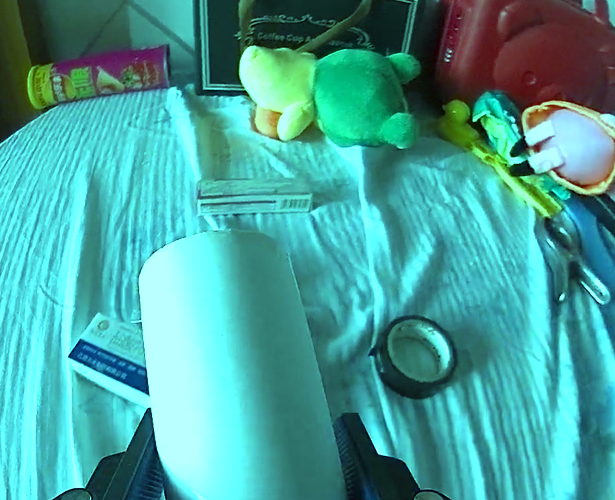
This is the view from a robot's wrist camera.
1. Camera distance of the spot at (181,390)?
89 millimetres.
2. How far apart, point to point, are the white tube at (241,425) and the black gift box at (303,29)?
478 millimetres.
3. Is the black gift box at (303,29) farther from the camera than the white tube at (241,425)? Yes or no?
Yes.
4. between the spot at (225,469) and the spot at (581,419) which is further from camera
The spot at (581,419).
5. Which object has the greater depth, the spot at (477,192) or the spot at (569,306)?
The spot at (477,192).
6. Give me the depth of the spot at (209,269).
102 millimetres.
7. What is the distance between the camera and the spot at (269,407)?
87 millimetres.
